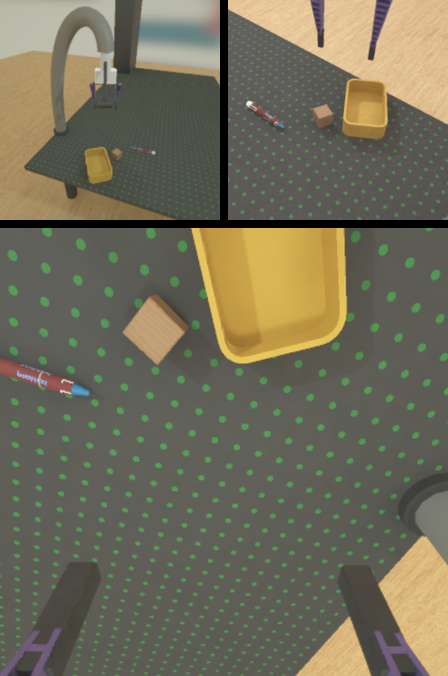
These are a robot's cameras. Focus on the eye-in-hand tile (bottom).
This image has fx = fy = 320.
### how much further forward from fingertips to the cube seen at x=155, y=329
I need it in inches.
That'd be 8.8 inches.

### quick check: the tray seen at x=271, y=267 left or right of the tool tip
Right, I think.

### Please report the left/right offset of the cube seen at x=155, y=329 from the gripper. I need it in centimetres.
Maybe 5.7 centimetres to the left.

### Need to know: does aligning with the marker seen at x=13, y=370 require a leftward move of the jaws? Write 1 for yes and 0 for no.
1

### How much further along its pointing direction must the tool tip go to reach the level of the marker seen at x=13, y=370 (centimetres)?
Something like 24.6 centimetres.

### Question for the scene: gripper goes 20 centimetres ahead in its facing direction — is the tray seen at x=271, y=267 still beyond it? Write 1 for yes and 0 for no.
1

